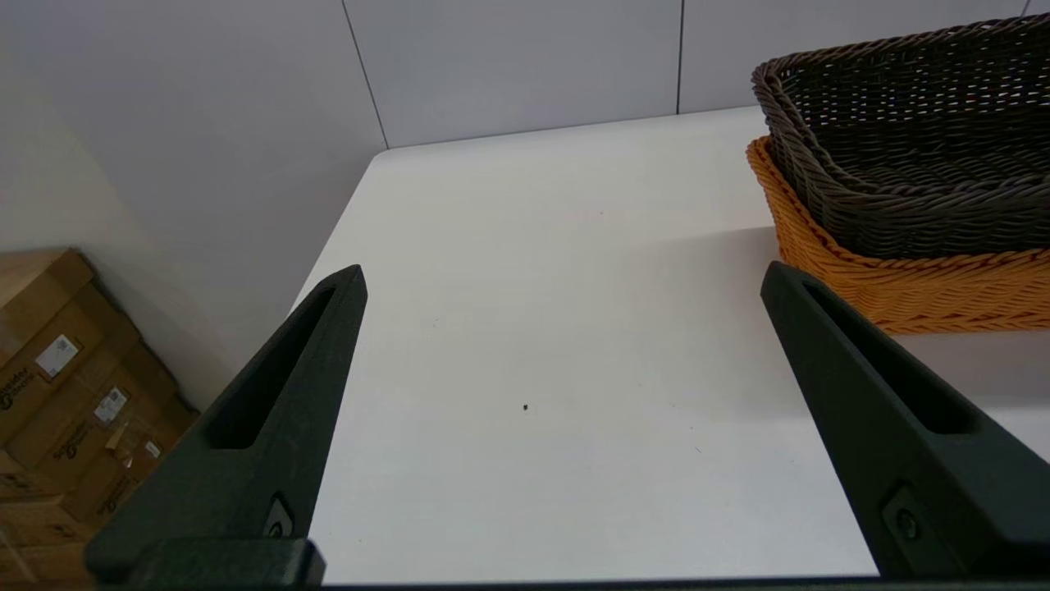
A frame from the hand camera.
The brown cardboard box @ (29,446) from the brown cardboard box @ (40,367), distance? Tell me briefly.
About 12.3 cm, straight-line.

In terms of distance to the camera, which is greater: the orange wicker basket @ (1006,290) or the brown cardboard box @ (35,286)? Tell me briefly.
The brown cardboard box.

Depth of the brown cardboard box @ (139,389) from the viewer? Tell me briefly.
It's about 103.9 cm away.

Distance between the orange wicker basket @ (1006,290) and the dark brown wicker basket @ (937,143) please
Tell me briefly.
Roughly 23.0 cm.

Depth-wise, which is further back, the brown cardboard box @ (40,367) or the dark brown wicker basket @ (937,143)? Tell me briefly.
The brown cardboard box is deeper.

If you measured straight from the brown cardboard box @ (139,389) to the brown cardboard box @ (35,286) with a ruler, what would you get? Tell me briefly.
Just about 29.2 cm.

